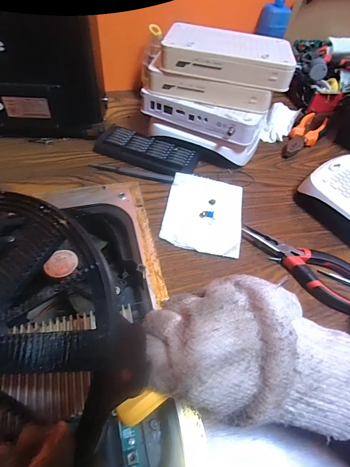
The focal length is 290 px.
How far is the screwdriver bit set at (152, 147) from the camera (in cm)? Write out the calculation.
Edges: (97, 138), (196, 166)
True size parallel to the image plane ≈ 16.0 cm
Size in pixels = √((196 - 97)² + (166 - 138)²) = 103 px
Distance = focal length · true size / size in pixels = 290 · 16.0 / 103 = 45.0 cm
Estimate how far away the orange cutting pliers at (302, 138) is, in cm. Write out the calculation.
Edges: (315, 113), (284, 158)
True size parallel to the image plane ≈ 9.6 cm
Size in pixels = √((315 - 284)² + (158 - 113)²) = 55 px
Distance = focal length · true size / size in pixels = 290 · 9.6 / 55 = 50.6 cm
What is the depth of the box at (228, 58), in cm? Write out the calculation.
Edges: (161, 45), (295, 68)
True size parallel to the image plane ≈ 19.5 cm
Size in pixels = √((295 - 161)² + (68 - 45)²) = 136 px
Distance = focal length · true size / size in pixels = 290 · 19.5 / 136 = 41.6 cm
